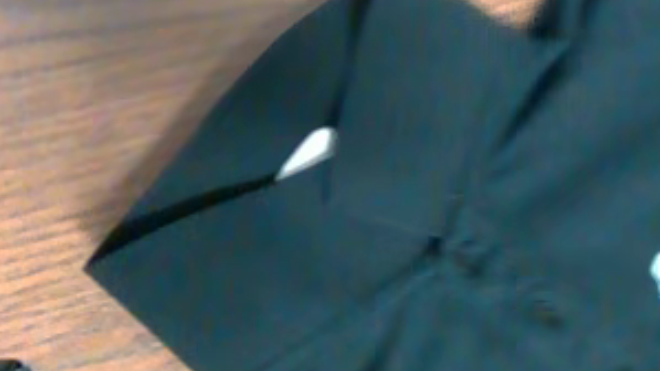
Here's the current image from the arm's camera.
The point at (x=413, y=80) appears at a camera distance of 300 millimetres.
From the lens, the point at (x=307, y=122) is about 297 millimetres away.
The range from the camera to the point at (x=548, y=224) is 307 millimetres.
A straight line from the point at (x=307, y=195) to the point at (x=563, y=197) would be 113 millimetres long.
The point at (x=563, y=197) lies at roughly 310 millimetres from the camera.
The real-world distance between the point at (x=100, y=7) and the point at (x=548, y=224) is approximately 211 millimetres.
